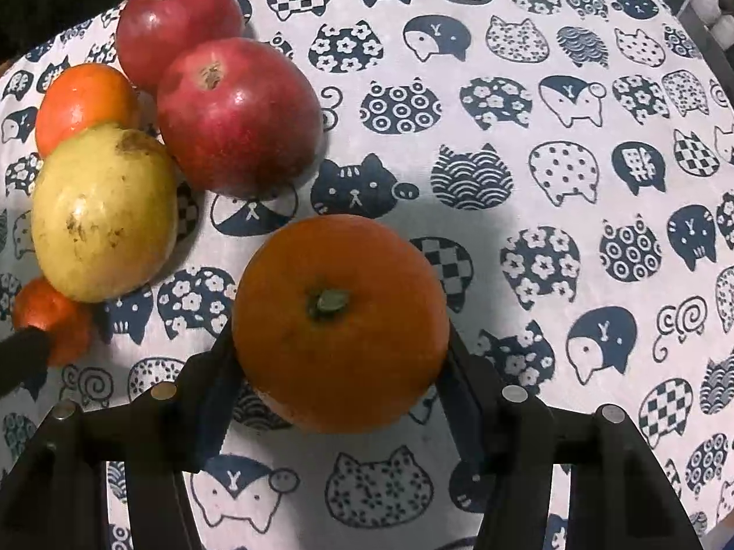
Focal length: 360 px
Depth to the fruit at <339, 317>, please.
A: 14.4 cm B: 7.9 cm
B
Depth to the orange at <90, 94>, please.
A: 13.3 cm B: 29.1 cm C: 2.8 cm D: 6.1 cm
A
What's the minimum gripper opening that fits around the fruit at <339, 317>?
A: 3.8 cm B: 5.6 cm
B
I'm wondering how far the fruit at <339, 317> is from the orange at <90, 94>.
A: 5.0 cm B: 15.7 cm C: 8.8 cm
B
